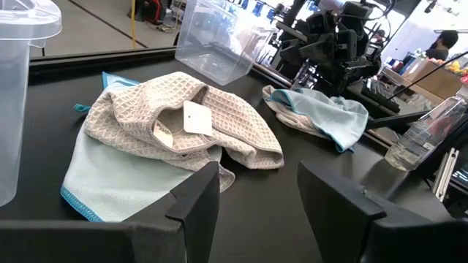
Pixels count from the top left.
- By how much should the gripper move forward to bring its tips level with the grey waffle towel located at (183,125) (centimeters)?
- 14.5 centimeters
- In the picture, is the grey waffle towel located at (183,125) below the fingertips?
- no
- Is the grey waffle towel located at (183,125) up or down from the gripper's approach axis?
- down
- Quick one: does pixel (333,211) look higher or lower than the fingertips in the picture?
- lower
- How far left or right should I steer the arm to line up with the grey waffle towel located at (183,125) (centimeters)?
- left by 6.7 centimeters
